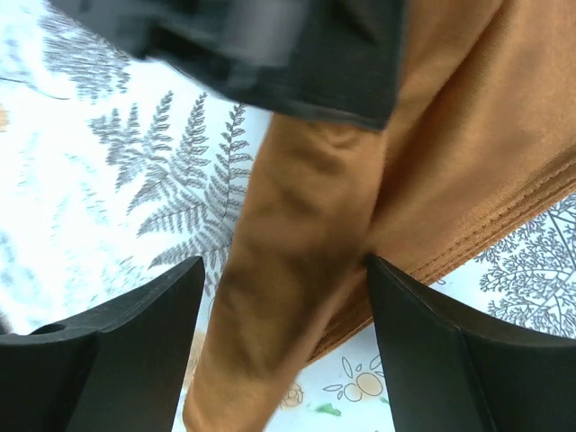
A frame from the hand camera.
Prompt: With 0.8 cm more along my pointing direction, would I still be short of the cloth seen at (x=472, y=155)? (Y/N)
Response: Y.

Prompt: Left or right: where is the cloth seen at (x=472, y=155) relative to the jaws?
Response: right

